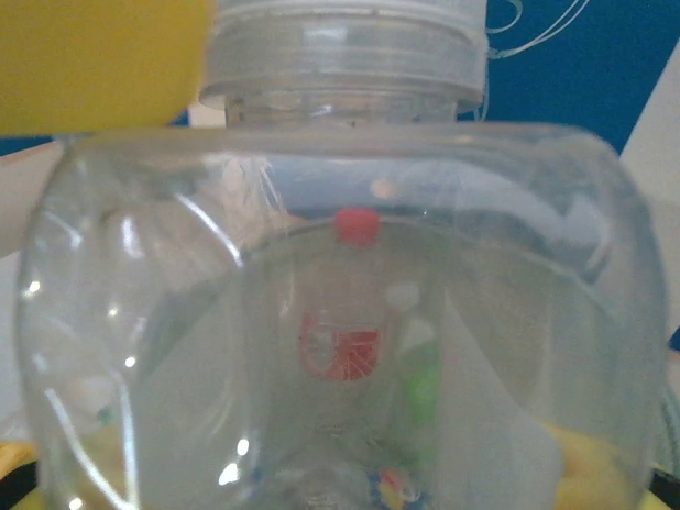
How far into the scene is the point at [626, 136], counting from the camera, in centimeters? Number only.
39.7
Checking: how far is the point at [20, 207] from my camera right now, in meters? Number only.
0.736
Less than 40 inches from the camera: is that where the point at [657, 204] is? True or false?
true
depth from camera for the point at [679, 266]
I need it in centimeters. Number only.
42.8
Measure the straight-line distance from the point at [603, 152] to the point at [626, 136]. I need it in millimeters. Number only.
25
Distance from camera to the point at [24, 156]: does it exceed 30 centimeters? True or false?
true
